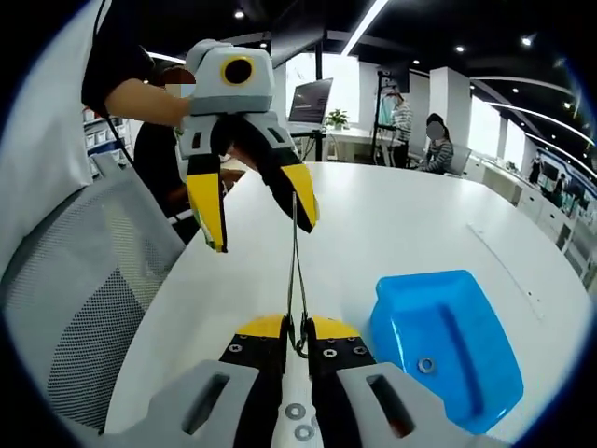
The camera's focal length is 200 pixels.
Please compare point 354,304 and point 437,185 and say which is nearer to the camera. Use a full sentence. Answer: Point 354,304 and point 437,185 differ in depth, and the closer of them is point 354,304.
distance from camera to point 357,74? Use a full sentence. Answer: Measured from the camera, point 357,74 is 321.8 centimetres away.
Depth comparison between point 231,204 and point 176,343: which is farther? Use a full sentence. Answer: Looking at point 231,204 and point 176,343, the one further back is point 231,204.
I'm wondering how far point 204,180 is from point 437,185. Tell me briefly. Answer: Straight-line distance, point 437,185 to point 204,180: 73.6 centimetres.
